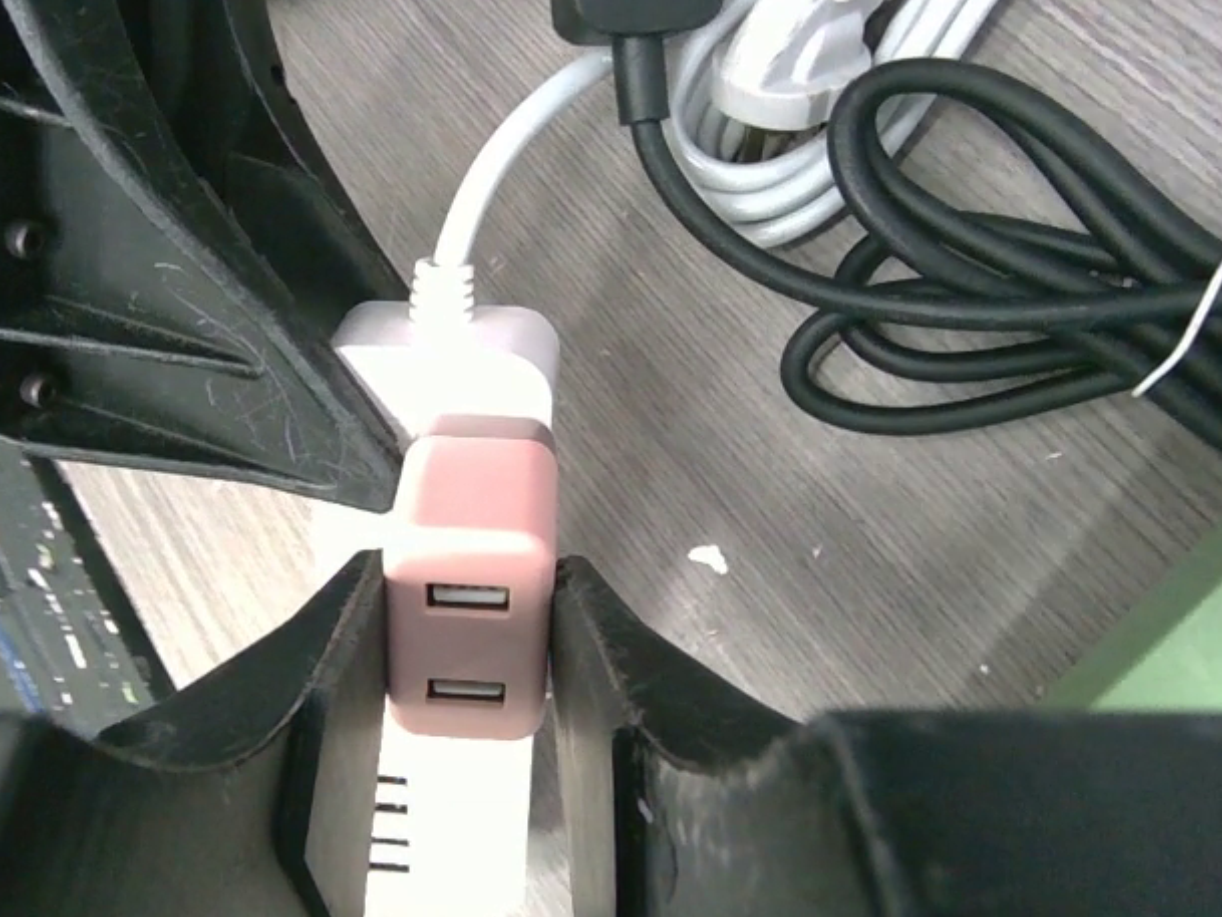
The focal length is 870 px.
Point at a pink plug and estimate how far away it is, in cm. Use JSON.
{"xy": [468, 554], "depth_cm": 12.6}
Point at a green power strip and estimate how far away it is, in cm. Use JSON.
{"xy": [1166, 665], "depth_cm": 14.7}
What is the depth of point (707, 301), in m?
0.230
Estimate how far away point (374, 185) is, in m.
0.282
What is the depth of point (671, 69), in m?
0.204
